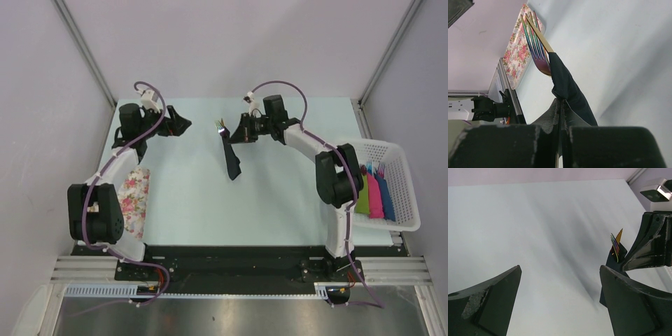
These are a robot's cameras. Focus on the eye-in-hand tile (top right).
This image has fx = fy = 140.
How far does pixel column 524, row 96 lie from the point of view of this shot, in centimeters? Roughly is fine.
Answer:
52 centimeters from the camera.
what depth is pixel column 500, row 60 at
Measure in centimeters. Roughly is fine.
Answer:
Somewhere near 75 centimeters.
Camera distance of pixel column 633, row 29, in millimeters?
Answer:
It's about 239 millimeters away.
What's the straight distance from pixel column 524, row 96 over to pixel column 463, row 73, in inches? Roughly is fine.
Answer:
Somewhere around 18 inches.
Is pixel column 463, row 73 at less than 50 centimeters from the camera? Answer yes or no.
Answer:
No.
